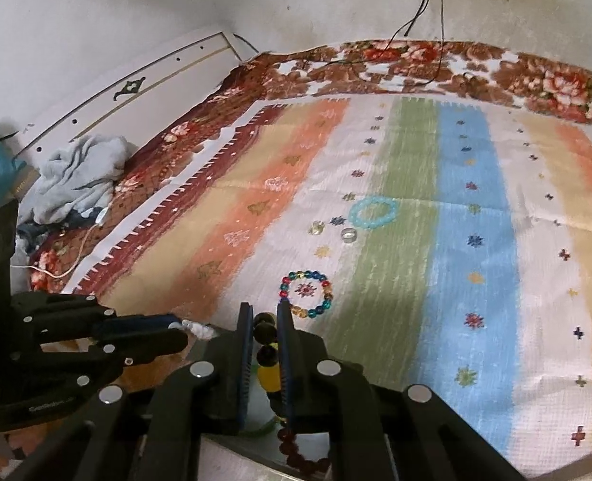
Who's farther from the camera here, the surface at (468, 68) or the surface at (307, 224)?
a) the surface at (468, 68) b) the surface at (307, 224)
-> a) the surface at (468, 68)
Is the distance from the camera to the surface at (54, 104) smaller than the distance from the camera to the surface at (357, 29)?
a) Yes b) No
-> a) Yes
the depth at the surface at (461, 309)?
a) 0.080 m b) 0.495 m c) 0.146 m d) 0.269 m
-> d) 0.269 m
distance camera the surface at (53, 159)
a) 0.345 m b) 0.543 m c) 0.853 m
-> b) 0.543 m
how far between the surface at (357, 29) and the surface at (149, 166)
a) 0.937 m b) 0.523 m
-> a) 0.937 m
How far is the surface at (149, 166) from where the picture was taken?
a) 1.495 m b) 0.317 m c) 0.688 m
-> c) 0.688 m
